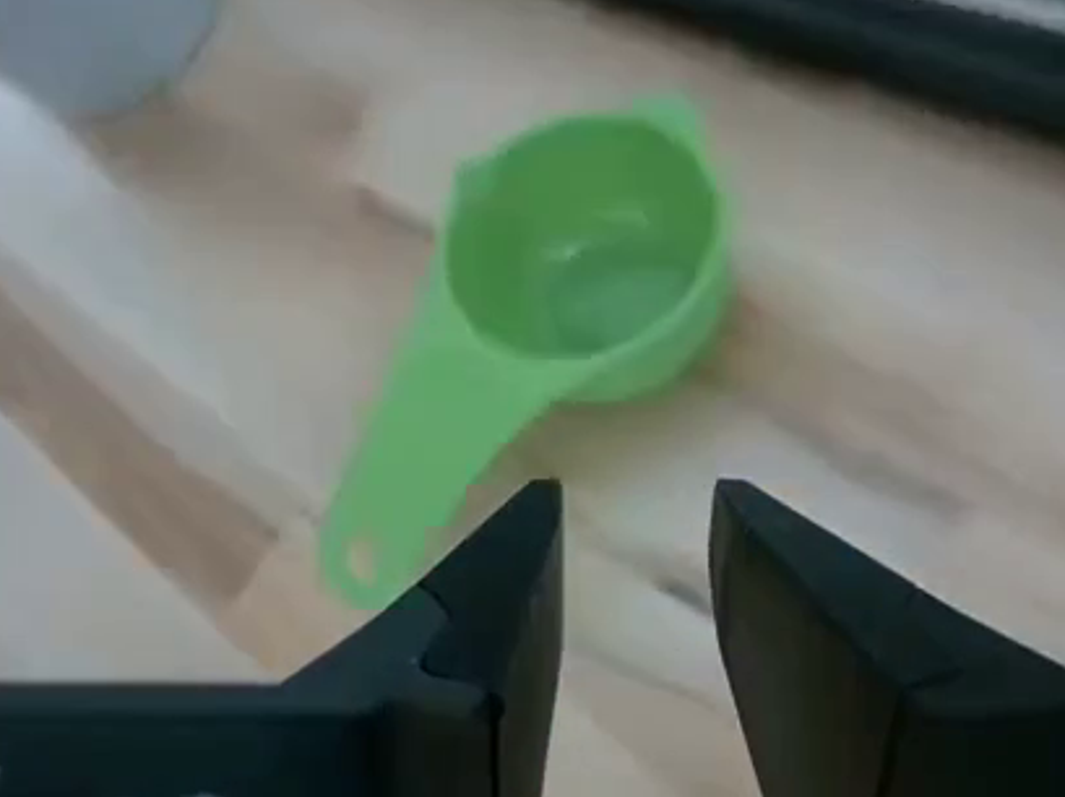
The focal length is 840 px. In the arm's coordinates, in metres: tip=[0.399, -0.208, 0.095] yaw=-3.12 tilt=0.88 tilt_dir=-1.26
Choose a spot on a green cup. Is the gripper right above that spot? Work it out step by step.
Green cup: at (576, 266)
Going straight down, the gripper lands at: (751, 645)
Error right in the image ≈ -0.036 m
Error up in the image ≈ 0.102 m
Image right, in the arm's axes = (cos(yaw), sin(yaw)) = (cos(-3.12), sin(-3.12)) = (-1.000, -0.022)
Image up, in the arm's axes = (-sin(yaw), cos(yaw)) = (0.022, -1.000)
Move = error right × image right + error up × image up = -0.036 × (-1.000, -0.022) + 0.102 × (0.022, -1.000) = (0.038, -0.101) m
New position = tip + move = (0.399, -0.208) + (0.038, -0.101) = (0.437, -0.309) m
Distance to move = √(0.038² + (-0.101)²) = 0.108 m
Lined up (within 0.02 m)? 0.108 ≥ 0.02, so no
